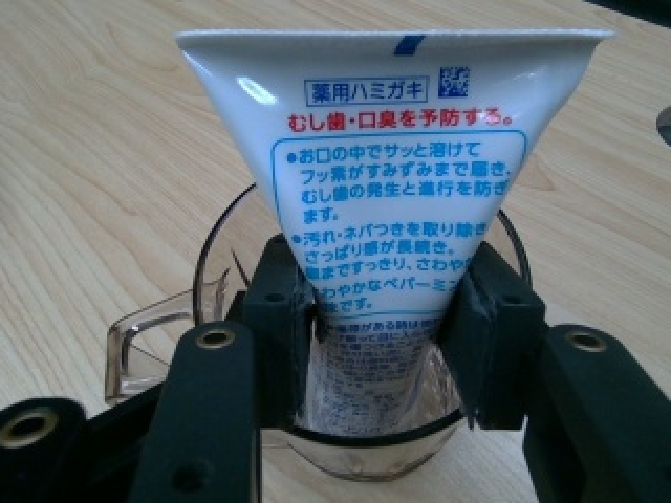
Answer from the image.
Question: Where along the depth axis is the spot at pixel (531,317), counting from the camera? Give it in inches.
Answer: ~2.9 inches

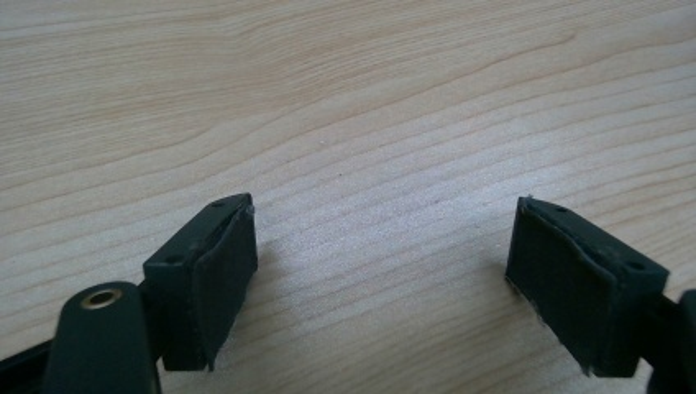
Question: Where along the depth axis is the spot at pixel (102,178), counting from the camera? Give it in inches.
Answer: ~4.8 inches

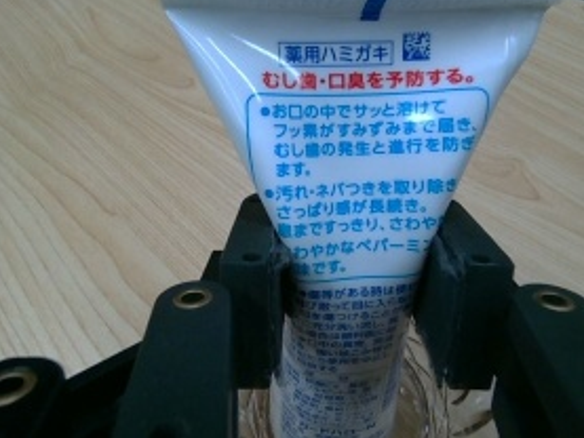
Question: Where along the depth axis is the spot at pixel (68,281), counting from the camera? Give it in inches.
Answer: ~9.3 inches

